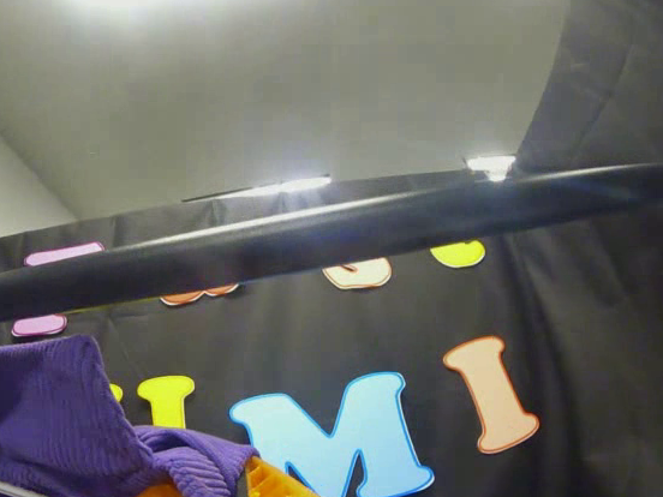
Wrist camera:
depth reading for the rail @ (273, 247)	9.4 centimeters
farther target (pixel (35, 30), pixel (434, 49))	pixel (434, 49)
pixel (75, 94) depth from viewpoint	168.7 centimeters
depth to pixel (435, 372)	70.1 centimeters
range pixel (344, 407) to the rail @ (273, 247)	63.4 centimeters
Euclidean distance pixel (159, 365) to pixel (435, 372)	55.5 centimeters
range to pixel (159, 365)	69.0 centimeters
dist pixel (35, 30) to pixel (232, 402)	211.4 centimeters
